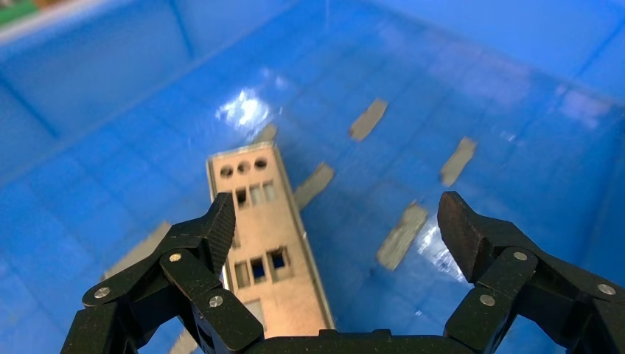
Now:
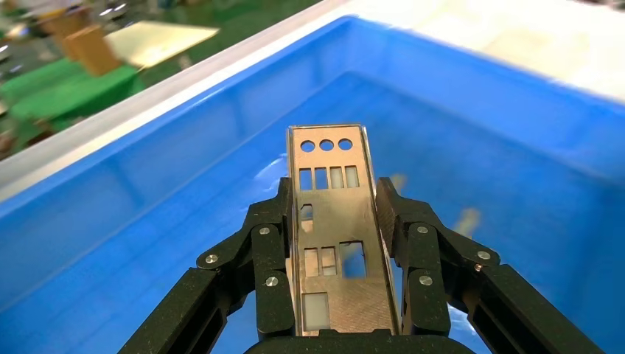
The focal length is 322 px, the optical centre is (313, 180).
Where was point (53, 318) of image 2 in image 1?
out of view
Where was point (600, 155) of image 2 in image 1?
[622, 77]
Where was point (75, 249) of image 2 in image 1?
out of view
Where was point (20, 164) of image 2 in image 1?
out of view
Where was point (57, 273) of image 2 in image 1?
out of view
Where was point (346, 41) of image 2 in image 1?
out of view
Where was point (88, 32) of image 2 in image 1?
out of view
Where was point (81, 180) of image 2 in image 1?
out of view
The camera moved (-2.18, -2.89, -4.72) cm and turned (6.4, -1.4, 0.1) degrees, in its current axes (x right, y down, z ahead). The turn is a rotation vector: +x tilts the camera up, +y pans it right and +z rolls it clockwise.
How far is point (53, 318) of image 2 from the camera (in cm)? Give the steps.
Match in image 1: out of view, so can't triangulate
Depth by eye ≈ 23.2 cm
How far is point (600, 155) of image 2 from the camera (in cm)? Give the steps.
Match in image 1: (622, 77)
Lens distortion: small
With the camera's turn undone = (622, 77) rotated by (-6.4, 1.4, -0.1) degrees = (628, 113)
Parallax in y = 113 − 155 = -42 px
Pixels from centre = 113 − 180 = -67 px
Depth = (focal length × move down − pixels from centre × move ahead) ÷ parallax = (322 × (-2.89) − (-67) × (-4.72)) ÷ (-42) = (-930.58 − 316.24) ÷ (-42) = -1246.82 ÷ (-42) = 29.7 cm
